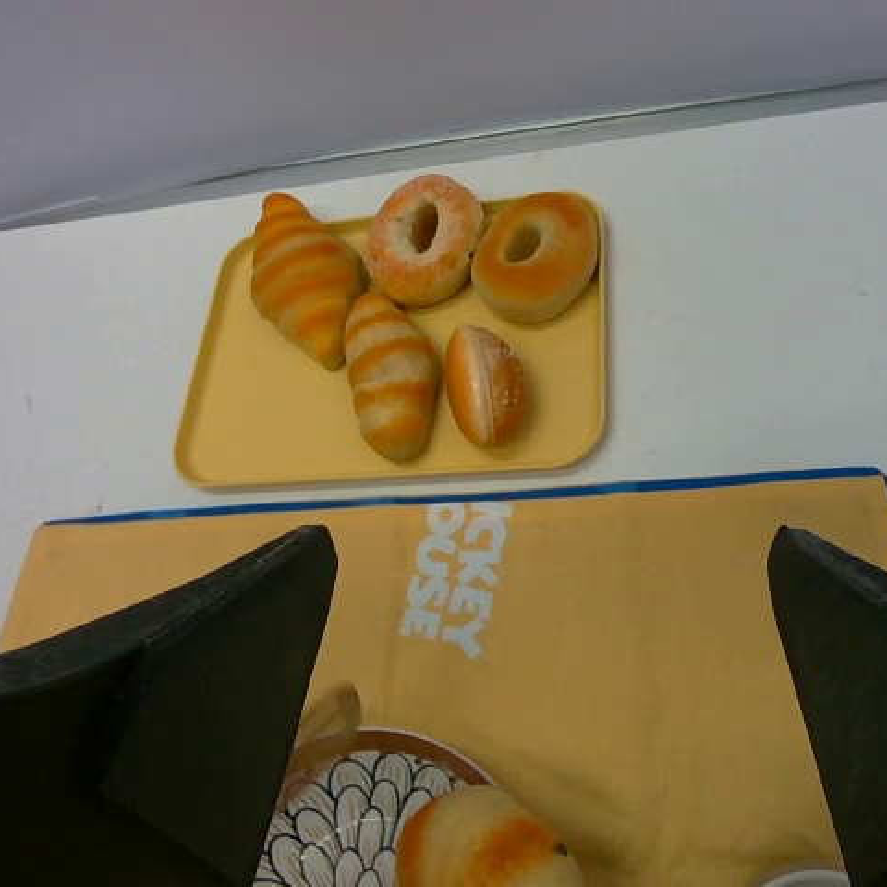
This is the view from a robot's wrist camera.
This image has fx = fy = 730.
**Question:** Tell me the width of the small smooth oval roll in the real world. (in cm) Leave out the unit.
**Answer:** 5

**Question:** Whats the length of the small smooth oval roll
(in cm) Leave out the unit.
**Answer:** 8

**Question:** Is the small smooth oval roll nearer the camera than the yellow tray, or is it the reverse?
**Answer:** small smooth oval roll

